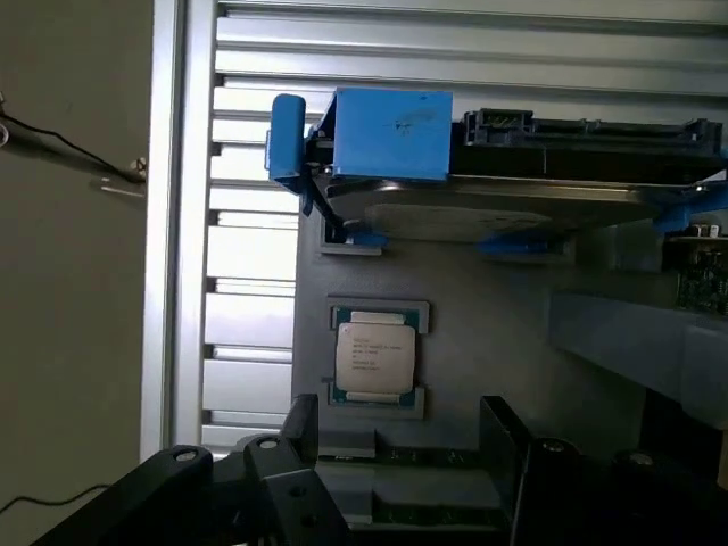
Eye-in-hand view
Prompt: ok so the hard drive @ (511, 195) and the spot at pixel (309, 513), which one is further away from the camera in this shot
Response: hard drive @ (511, 195)

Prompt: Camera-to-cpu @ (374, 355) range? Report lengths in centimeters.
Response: 23.8

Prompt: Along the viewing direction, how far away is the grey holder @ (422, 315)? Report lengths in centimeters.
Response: 24.0

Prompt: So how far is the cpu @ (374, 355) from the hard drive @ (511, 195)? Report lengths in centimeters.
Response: 14.8

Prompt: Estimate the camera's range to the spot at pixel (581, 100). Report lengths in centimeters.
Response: 25.5

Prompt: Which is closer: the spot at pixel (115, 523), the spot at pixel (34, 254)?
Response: spot at pixel (115, 523)

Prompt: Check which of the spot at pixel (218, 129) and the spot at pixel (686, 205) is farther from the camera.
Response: spot at pixel (218, 129)

